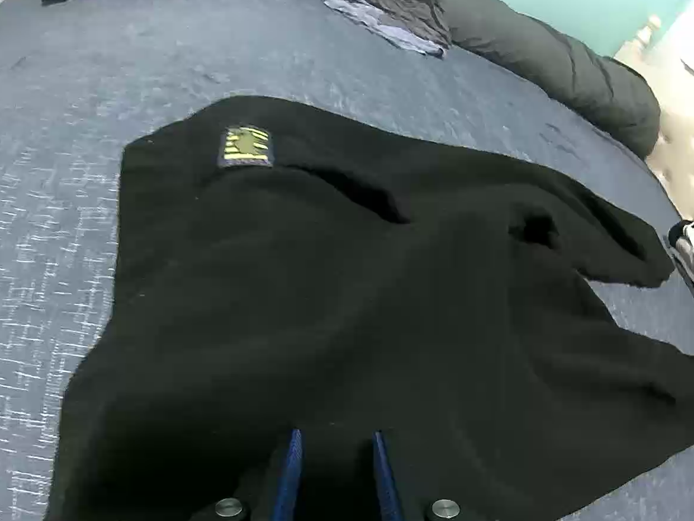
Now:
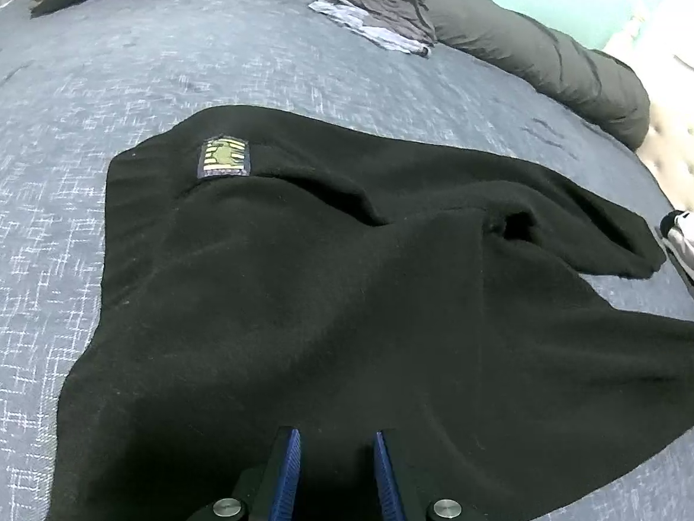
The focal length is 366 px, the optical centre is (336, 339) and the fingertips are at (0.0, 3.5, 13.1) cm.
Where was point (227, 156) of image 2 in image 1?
[249, 145]
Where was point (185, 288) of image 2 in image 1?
[203, 282]
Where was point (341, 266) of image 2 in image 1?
[364, 264]
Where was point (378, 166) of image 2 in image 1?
[401, 164]
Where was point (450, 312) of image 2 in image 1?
[475, 316]
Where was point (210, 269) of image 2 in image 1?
[229, 262]
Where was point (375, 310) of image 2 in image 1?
[396, 310]
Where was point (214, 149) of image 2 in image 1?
[236, 137]
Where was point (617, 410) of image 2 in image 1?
[627, 422]
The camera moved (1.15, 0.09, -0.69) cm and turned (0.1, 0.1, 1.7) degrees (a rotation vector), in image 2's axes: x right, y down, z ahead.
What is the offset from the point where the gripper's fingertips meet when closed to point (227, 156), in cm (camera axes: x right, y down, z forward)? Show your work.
In image 1: (249, 145)
Lens distortion: too large to triangulate
Depth: about 17.2 cm
Right of the camera: about -5.8 cm
Down from the camera: about -9.8 cm
Offset = (right, down, depth) - fingertips = (-5.8, -9.8, 17.2) - (0.0, 3.5, 13.1) = (-5.8, -13.3, 4.1) cm
Between the fingers? no
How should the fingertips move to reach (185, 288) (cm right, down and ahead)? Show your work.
In image 1: (203, 282)
Lens distortion: too large to triangulate
Depth: about 13.6 cm
Right of the camera: about -6.0 cm
Down from the camera: about -2.0 cm
Offset = (right, down, depth) - fingertips = (-6.0, -2.0, 13.6) - (0.0, 3.5, 13.1) = (-6.0, -5.5, 0.5) cm
Between the fingers? no
